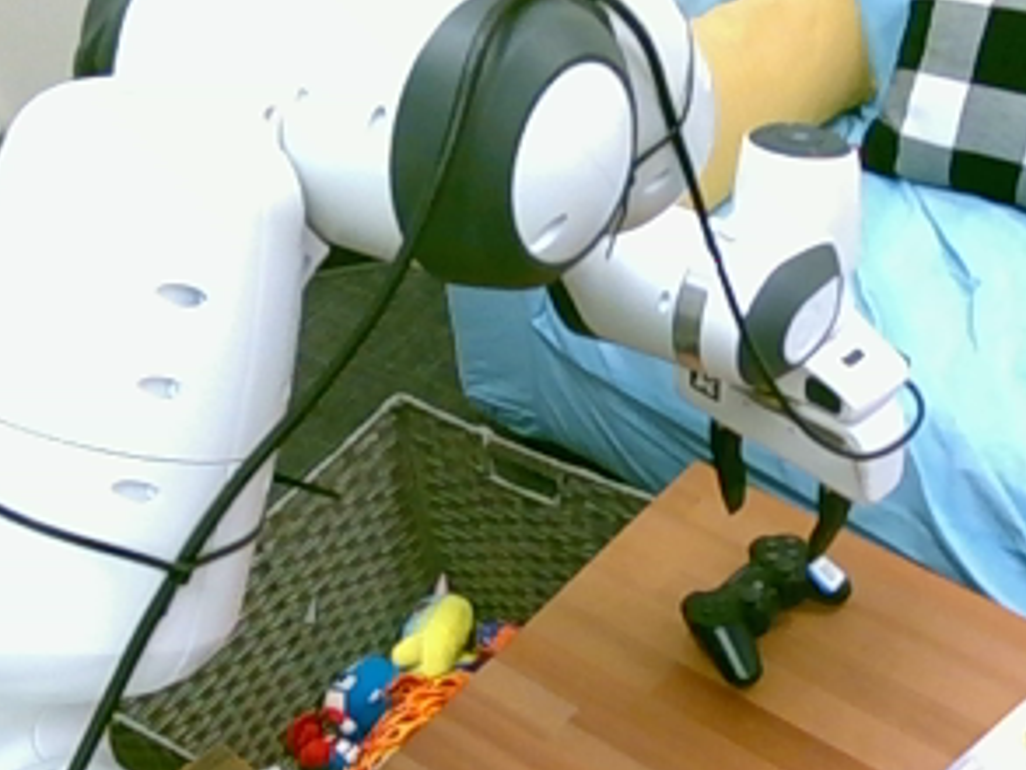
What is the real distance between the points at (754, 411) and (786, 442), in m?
0.034
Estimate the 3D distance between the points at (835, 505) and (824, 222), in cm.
24.2
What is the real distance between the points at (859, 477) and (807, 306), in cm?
17.4
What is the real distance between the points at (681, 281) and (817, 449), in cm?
20.9
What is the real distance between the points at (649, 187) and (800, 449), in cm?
40.2
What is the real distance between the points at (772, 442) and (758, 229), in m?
0.226
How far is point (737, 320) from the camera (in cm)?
82.2
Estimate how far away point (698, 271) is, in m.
0.831
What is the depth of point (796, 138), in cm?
86.0
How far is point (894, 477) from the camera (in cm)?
98.7
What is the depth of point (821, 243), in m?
0.856
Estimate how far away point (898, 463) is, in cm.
98.2
